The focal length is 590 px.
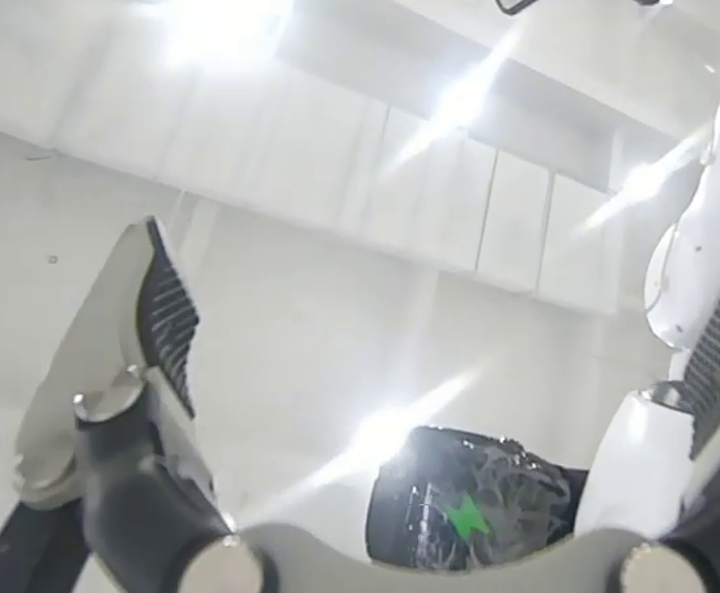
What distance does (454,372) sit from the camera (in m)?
5.26

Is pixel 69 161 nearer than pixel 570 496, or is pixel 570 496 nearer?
pixel 570 496

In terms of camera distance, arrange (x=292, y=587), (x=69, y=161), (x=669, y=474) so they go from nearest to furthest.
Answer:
(x=292, y=587) < (x=669, y=474) < (x=69, y=161)

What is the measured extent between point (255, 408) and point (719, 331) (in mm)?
5280

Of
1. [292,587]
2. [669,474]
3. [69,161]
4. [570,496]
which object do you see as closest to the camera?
[292,587]

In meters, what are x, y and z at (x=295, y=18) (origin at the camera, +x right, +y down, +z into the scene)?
(-0.569, -2.533, 5.028)

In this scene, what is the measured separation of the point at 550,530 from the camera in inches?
23.12

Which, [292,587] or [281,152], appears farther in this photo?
[281,152]

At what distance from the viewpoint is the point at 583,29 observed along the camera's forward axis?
481.4 cm

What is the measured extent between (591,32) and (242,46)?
321.2cm

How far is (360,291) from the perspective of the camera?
5.41m

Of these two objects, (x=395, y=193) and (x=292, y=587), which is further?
(x=395, y=193)

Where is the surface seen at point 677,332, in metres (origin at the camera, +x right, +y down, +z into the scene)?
(0.275, 0.030, 0.479)

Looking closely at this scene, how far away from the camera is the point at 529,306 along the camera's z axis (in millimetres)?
5309

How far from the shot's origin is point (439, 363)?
5.26m

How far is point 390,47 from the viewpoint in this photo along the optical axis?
16.757 feet

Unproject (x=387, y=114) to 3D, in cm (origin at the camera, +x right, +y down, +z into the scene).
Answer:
(27.9, -171.5, 522.7)

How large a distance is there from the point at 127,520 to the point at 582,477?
62.6 cm

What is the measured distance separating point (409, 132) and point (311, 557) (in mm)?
5439

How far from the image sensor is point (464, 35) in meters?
4.84

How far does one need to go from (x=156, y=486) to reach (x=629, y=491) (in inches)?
17.26

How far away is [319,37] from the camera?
5073mm
